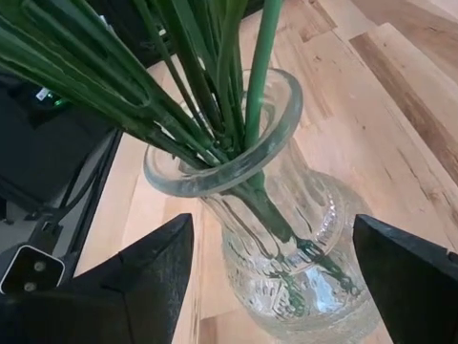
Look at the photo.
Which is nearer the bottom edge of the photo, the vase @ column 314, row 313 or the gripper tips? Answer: The vase @ column 314, row 313
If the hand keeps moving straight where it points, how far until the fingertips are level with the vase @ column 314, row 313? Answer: 2.6 cm
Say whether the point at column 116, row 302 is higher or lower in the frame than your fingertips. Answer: Lower
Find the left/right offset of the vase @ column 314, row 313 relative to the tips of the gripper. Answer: Right: 2.3 cm
